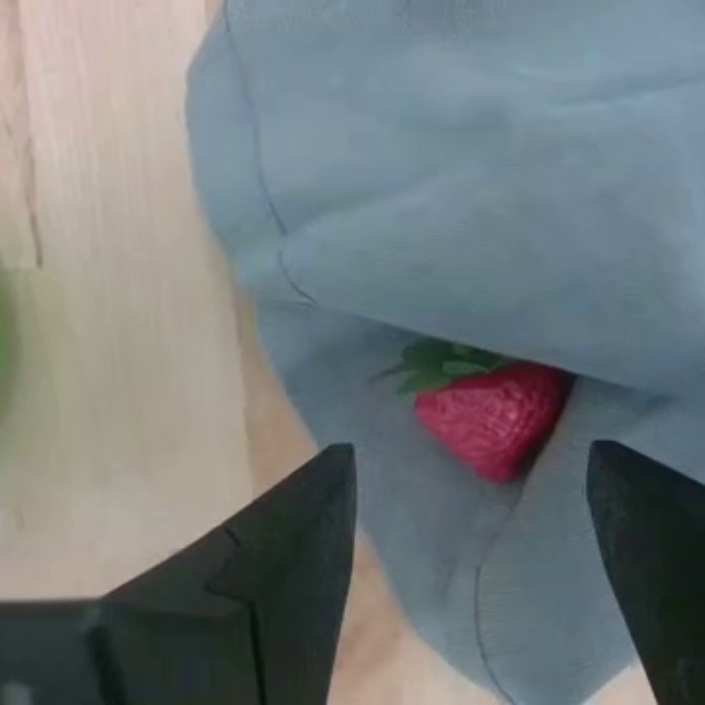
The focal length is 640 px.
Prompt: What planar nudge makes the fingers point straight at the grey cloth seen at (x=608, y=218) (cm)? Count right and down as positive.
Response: (2.0, -4.1)

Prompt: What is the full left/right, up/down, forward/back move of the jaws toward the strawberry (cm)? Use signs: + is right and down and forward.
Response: (0.5, -0.2, 1.7)

